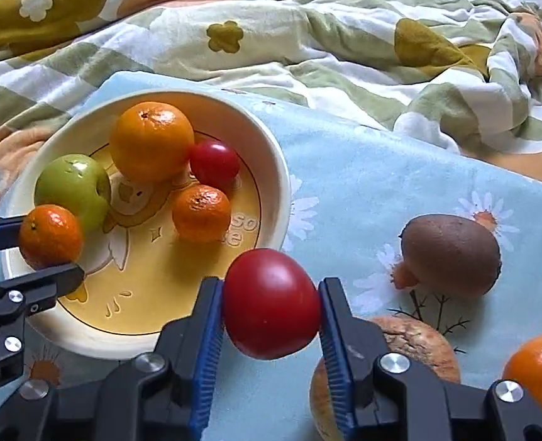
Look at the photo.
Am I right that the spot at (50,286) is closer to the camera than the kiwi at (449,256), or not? Yes
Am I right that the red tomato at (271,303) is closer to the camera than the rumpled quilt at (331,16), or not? Yes
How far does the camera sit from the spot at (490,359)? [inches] 7.8 in
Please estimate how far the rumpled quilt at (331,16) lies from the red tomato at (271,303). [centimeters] 65.1 cm
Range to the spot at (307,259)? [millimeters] 243 mm
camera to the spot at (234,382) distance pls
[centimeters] 20.6 cm
